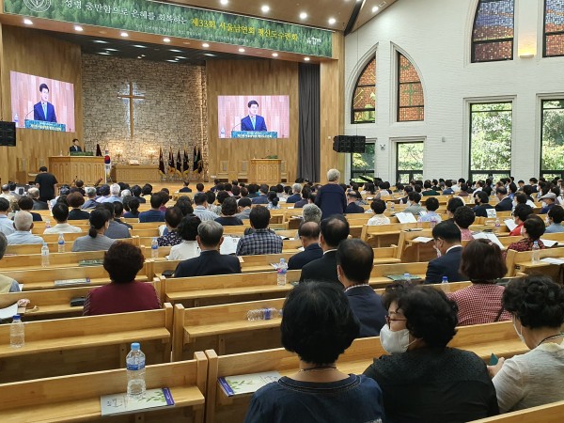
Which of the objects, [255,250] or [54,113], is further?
[54,113]

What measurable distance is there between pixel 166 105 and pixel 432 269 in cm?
2150

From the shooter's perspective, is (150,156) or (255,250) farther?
(150,156)

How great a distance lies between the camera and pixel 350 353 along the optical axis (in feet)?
9.35

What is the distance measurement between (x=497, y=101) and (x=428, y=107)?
230 cm

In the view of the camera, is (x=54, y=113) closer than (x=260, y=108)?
Yes

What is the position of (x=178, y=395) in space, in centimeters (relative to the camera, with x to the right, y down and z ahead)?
(-44, 79, 249)

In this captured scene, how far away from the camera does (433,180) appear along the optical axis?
18.8 metres

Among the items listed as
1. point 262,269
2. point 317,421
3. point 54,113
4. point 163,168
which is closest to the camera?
point 317,421

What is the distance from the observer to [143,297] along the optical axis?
12.6 ft

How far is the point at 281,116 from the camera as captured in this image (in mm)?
23375

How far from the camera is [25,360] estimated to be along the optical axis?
3.25 m

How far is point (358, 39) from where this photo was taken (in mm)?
21178

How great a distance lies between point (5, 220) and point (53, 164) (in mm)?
11290

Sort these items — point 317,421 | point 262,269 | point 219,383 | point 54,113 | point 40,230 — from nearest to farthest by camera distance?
point 317,421 → point 219,383 → point 262,269 → point 40,230 → point 54,113

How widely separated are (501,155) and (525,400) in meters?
18.0

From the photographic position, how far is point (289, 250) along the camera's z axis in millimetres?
6481

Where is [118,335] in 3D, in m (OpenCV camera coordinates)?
(-0.96, 0.73, 3.45)

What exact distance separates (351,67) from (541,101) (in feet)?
22.5

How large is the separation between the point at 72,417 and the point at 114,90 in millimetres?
22573

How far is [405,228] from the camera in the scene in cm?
777

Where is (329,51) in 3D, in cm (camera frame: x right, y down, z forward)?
(172, -580, 2089)

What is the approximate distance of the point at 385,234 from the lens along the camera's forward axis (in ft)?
26.6
